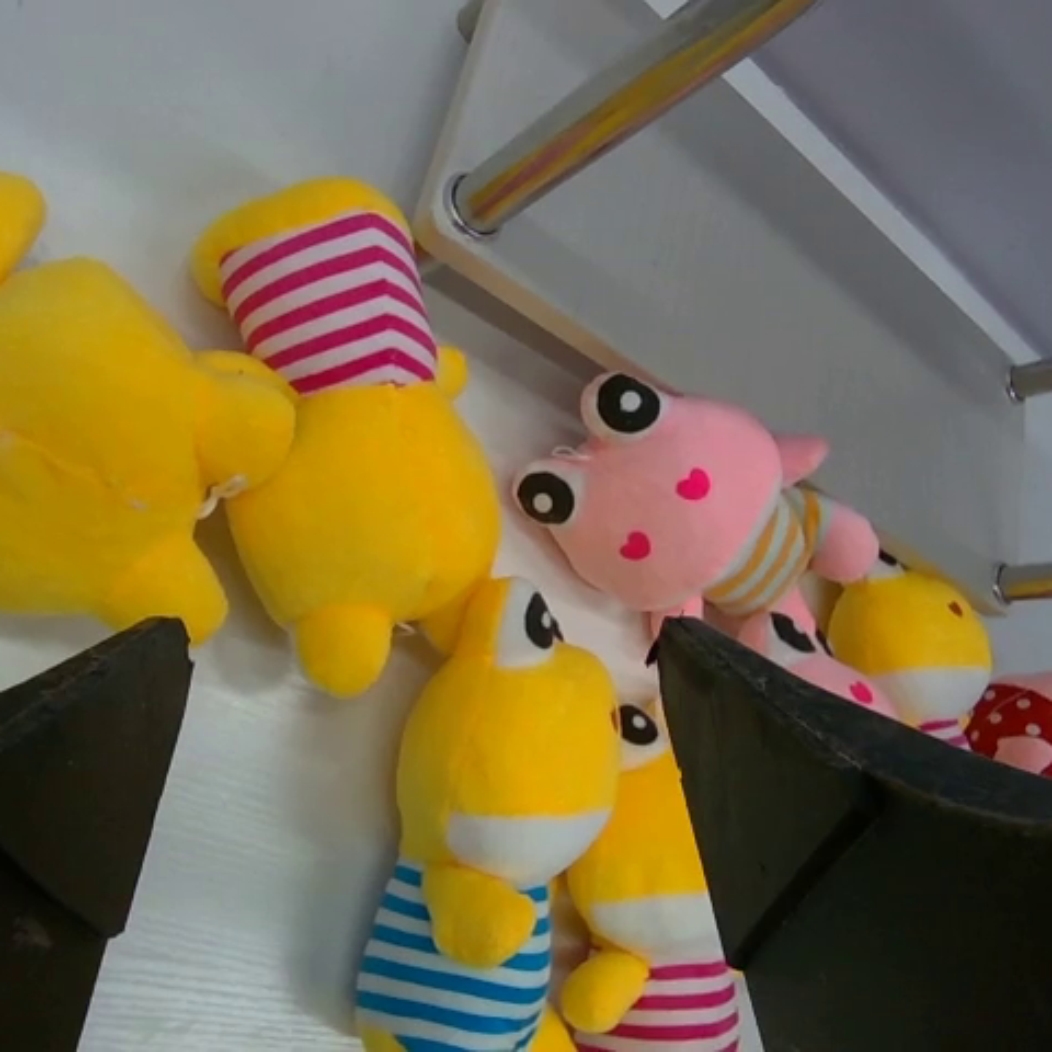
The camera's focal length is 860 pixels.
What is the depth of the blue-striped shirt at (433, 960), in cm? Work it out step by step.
Real size ~ 7.1 cm
Edges: (366, 948), (547, 982)
Size in pixels = sqrt((547 - 366)**2 + (982 - 948)**2) = 184 px
Distance = focal length * real size / size in pixels = 860 * 7.1 / 184 = 33.2 cm
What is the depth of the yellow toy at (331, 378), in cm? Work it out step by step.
Real size ~ 16.3 cm
Edges: (285, 190), (392, 627)
Size in pixels = sqrt((392 - 285)**2 + (627 - 190)**2) = 450 px
Distance = focal length * real size / size in pixels = 860 * 16.3 / 450 = 31.2 cm
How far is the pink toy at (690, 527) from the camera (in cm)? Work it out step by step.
Real size ~ 10.5 cm
Edges: (632, 606), (763, 428)
Size in pixels = sqrt((763 - 632)**2 + (606 - 428)**2) = 221 px
Distance = focal length * real size / size in pixels = 860 * 10.5 / 221 = 40.9 cm
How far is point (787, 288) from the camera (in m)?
0.481
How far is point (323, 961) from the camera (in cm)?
35.1
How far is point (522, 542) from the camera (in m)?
0.436
